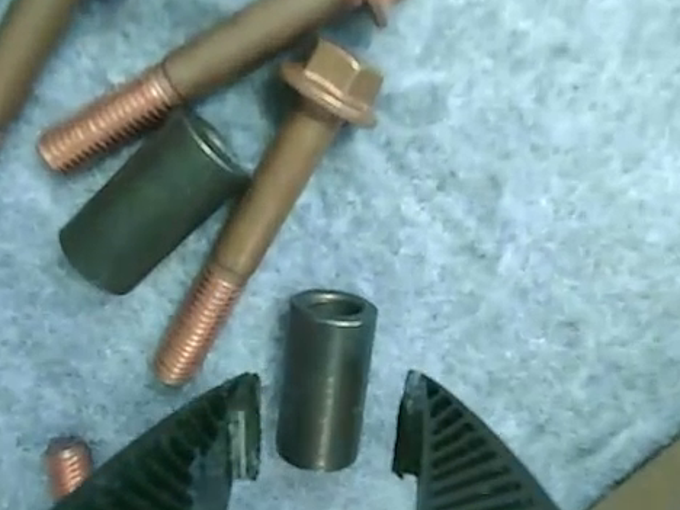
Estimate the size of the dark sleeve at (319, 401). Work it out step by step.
True size ≈ 3.7 cm
Edge pixels: (310, 470), (334, 291)
Apparent size = √((334 - 310)² + (470 - 291)²) = 181 px
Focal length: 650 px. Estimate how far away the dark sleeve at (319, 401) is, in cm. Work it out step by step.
Distance from the camera = focal length · true size / apparent size = 650 · 3.7 / 181 = 13.3 cm
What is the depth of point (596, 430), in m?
0.148
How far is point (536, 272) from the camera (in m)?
0.136
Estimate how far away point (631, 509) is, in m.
0.142
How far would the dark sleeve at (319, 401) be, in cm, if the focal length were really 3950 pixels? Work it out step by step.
Distance from the camera = focal length · true size / apparent size = 3950 · 3.7 / 181 = 80.7 cm
